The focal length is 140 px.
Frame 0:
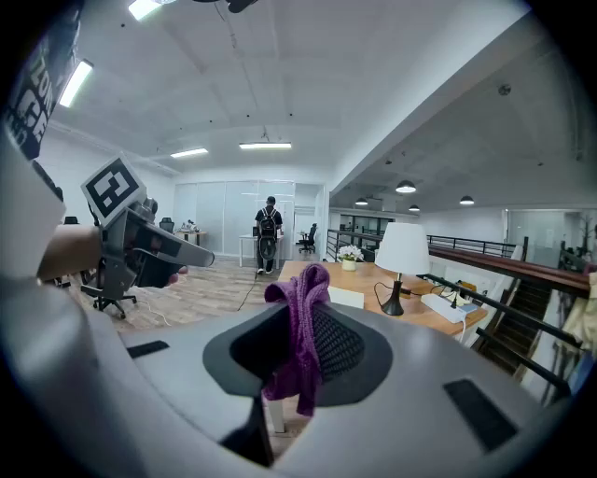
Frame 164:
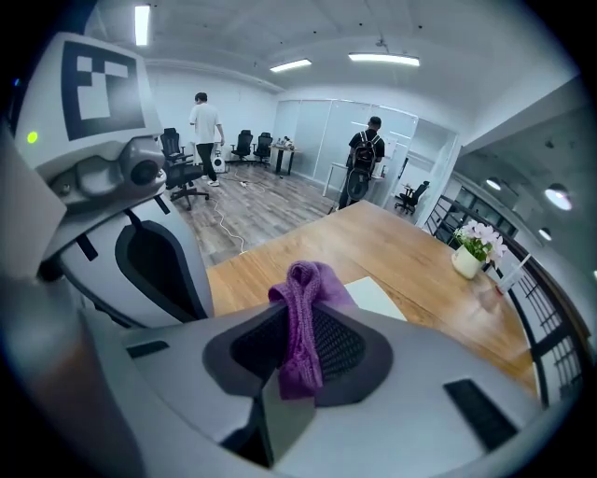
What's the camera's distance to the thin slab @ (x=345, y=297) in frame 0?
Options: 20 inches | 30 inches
20 inches
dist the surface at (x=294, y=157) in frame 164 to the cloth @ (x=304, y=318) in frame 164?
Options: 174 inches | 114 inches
174 inches
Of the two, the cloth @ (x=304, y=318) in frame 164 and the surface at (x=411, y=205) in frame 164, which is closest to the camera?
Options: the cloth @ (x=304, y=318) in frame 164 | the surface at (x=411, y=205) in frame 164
the cloth @ (x=304, y=318) in frame 164
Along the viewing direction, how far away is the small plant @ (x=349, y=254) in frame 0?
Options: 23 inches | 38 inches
38 inches
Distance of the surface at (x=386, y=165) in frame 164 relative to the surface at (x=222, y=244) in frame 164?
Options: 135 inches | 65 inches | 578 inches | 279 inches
135 inches
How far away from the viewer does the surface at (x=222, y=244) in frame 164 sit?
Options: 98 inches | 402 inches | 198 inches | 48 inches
48 inches
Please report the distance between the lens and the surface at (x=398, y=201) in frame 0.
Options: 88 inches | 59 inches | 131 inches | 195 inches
195 inches
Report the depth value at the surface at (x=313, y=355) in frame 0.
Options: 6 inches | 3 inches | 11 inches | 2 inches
3 inches
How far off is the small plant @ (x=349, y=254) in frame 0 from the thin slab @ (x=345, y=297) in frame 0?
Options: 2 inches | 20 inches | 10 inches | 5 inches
20 inches
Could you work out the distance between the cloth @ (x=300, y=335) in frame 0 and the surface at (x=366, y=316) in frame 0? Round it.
2 inches
